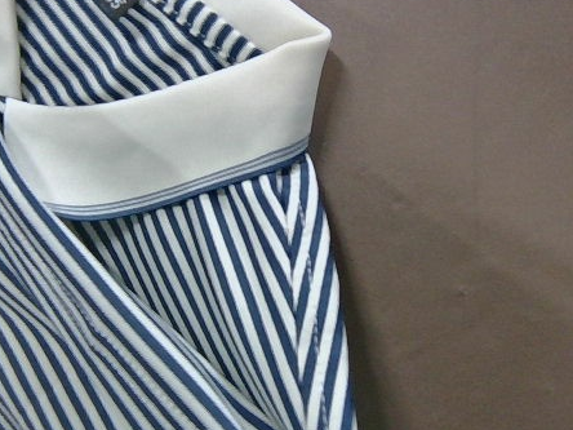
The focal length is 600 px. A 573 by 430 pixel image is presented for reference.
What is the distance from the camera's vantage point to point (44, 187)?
225mm

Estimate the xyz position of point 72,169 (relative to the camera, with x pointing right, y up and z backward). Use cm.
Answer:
(-8.0, 1.7, -22.4)

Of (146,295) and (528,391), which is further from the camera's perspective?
(146,295)

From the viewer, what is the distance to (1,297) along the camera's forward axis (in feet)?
0.74

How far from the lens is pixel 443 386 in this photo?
203 millimetres

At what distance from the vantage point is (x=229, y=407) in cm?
19.5

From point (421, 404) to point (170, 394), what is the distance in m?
0.08

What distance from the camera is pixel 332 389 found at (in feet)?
0.58

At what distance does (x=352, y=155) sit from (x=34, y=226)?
0.371ft

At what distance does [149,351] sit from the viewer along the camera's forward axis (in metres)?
0.19

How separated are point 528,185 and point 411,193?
0.125 feet

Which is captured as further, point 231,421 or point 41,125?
point 41,125

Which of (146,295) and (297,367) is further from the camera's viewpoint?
(146,295)

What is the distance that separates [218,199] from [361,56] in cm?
7.2

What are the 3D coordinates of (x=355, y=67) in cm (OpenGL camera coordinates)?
(2.4, 5.2, -21.1)

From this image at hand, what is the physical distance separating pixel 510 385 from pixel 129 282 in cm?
13.8

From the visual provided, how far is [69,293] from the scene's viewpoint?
20.2cm

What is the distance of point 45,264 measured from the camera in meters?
0.20

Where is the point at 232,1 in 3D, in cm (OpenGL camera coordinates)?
(-1.9, 7.5, -21.0)

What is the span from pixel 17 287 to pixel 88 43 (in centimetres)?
9.6

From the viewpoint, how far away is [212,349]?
0.686 ft
